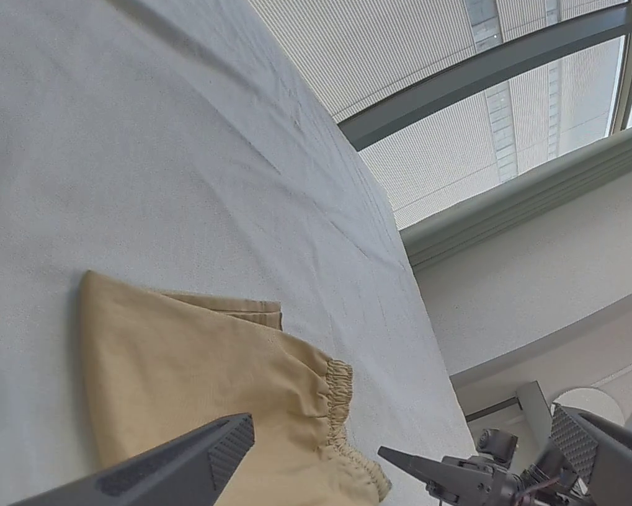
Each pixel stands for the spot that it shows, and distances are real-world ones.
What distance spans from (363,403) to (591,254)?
2000 millimetres

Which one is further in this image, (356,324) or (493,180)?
(493,180)

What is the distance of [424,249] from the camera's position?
6.307 feet

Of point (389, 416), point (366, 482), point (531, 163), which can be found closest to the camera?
point (366, 482)

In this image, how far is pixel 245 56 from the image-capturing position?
62.8 cm

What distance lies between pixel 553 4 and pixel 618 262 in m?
1.556

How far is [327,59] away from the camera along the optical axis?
3.847ft

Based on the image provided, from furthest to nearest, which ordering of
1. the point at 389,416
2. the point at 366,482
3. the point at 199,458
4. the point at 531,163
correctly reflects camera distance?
the point at 531,163 > the point at 389,416 > the point at 366,482 > the point at 199,458

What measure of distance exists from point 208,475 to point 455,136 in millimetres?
1671

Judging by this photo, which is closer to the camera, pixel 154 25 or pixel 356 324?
pixel 154 25

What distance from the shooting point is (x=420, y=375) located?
0.724 metres

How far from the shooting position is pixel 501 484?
0.205 meters

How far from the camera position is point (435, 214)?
1.807 metres

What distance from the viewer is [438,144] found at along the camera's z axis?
1481 mm

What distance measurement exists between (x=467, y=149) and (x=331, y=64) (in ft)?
2.754

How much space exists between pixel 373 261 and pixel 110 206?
0.662 m

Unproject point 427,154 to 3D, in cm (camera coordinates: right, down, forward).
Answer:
(55.1, -51.0, 152.1)

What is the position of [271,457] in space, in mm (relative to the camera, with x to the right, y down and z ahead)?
(-44, 170, 247)

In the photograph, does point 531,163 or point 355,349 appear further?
point 531,163

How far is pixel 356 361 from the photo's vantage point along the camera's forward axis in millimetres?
473

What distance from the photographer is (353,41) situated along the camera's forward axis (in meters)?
1.119

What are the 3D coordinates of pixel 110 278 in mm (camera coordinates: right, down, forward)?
(-132, 16, 195)

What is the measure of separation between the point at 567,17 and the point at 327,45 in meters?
1.147
